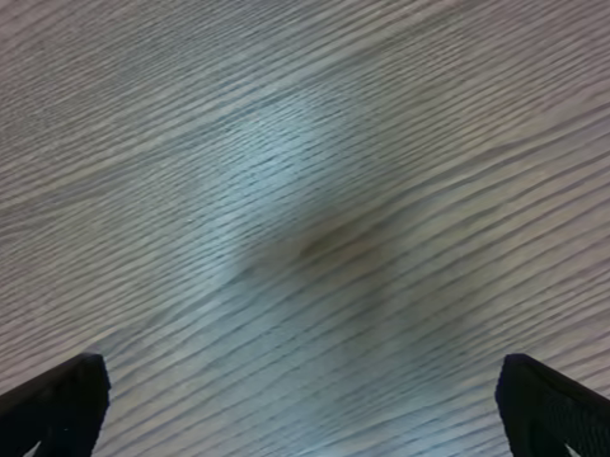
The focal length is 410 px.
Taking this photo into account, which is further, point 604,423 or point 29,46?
point 29,46

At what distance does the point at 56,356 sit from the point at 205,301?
10.2cm

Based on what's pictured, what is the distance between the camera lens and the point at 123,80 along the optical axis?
0.241 m

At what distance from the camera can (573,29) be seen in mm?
237

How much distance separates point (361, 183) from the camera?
0.245 meters

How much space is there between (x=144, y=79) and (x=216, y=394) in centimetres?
19.7

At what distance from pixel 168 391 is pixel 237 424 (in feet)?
0.157

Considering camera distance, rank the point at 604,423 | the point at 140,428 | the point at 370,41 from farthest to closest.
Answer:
1. the point at 140,428
2. the point at 370,41
3. the point at 604,423

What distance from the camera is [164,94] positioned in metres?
0.241

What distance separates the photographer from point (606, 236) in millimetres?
246

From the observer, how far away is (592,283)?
0.815 feet

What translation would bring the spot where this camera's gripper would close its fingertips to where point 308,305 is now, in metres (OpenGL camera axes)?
(0.004, -0.012, -0.156)

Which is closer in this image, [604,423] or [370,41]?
[604,423]

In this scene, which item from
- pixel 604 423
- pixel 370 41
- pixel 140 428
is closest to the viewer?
pixel 604 423

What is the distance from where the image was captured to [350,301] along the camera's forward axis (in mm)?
250

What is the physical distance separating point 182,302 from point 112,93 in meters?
0.133

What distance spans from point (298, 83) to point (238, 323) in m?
0.148

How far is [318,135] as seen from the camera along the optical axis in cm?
24.3

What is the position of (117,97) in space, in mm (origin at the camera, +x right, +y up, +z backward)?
(-112, 78, -242)

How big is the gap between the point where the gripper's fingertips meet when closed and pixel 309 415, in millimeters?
181

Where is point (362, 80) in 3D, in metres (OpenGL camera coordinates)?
(0.034, 0.086, -0.240)

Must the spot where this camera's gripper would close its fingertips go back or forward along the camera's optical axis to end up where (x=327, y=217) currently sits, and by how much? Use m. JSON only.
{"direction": "forward", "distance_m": 0.152}

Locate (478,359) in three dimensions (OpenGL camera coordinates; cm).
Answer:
(10.6, -8.0, -25.3)

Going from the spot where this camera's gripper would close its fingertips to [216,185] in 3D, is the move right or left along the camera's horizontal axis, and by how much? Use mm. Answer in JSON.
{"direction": "left", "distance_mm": 51}

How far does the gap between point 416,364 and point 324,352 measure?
0.185 ft

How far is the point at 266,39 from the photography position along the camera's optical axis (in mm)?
238

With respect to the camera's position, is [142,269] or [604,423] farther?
[142,269]
